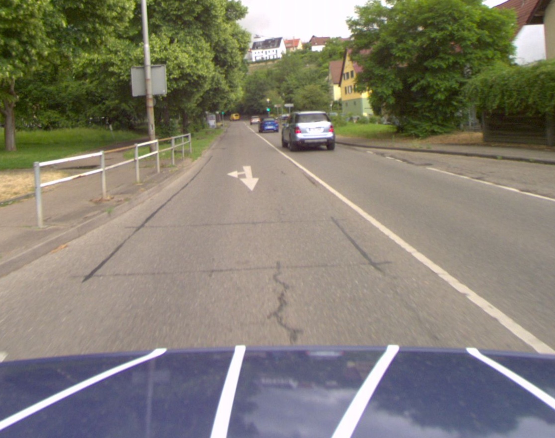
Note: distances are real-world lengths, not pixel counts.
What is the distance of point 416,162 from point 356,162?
75.5 inches

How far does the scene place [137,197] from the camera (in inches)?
362

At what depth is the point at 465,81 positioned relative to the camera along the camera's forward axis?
17.6 meters

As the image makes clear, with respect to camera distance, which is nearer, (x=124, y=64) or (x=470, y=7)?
(x=470, y=7)

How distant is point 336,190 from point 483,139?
34.1ft

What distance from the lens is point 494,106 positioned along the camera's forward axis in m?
15.5

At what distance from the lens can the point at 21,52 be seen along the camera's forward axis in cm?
852

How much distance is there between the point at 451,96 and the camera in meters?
18.8

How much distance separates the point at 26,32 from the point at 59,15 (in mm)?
1288

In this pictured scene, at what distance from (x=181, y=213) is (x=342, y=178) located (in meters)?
5.18

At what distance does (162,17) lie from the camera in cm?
2310

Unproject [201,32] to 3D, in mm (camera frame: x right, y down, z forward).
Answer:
(-4384, -10505, 23967)

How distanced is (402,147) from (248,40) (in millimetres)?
22371

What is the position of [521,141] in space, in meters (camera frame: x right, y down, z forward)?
(7.87, -2.61, 15.18)

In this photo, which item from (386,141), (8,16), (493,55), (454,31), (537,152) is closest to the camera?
(8,16)

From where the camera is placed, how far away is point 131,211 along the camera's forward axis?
809 cm

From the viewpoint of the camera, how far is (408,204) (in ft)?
28.0

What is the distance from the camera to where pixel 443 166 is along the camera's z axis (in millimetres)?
13374

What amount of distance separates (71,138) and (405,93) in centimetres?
2967

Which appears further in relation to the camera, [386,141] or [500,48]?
[386,141]

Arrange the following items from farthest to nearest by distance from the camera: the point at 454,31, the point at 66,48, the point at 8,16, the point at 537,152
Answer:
1. the point at 454,31
2. the point at 537,152
3. the point at 66,48
4. the point at 8,16

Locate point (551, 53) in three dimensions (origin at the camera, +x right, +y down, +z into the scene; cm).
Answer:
(1664, -1015, 2757)

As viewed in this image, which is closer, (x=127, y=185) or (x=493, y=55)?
(x=127, y=185)
